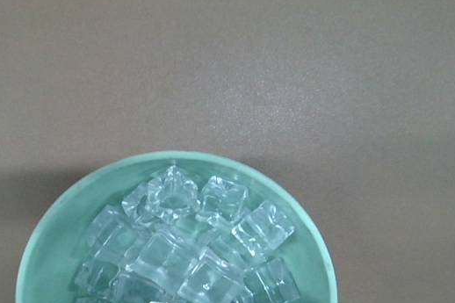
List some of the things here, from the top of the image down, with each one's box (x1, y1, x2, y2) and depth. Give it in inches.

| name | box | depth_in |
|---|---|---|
| clear ice cube | [145, 166, 199, 224] | 6.1 |
| clear ice cube | [196, 176, 249, 227] | 6.1 |
| clear ice cube | [121, 183, 162, 227] | 6.3 |
| clear ice cube | [231, 200, 295, 264] | 6.1 |
| clear ice cube | [86, 206, 140, 264] | 6.4 |
| clear ice cube | [131, 227, 199, 295] | 6.4 |
| clear ice cube | [207, 232, 250, 275] | 6.4 |
| clear ice cube | [74, 256, 119, 299] | 6.6 |

